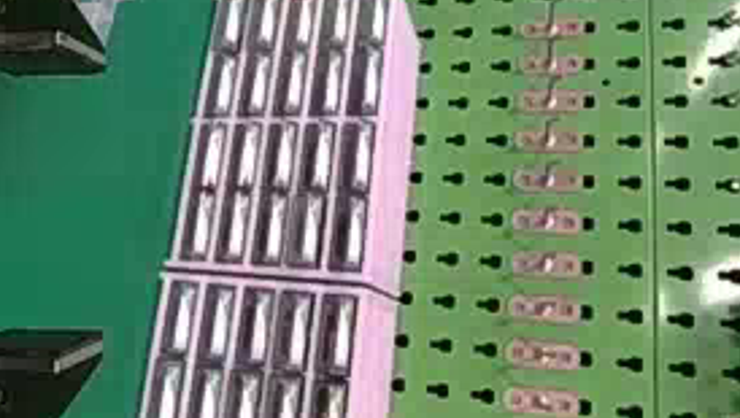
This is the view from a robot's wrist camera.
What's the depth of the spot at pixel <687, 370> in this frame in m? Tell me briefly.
The depth of the spot at pixel <687, 370> is 0.620m.
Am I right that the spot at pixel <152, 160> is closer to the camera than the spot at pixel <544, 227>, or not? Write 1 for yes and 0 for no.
1
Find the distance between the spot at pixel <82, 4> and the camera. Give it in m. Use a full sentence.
The camera is separated from the spot at pixel <82, 4> by 0.311m.
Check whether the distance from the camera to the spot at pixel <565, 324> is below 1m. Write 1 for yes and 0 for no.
1
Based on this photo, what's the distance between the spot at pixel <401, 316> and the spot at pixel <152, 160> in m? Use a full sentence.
The actual distance between the spot at pixel <401, 316> and the spot at pixel <152, 160> is close to 0.329m.
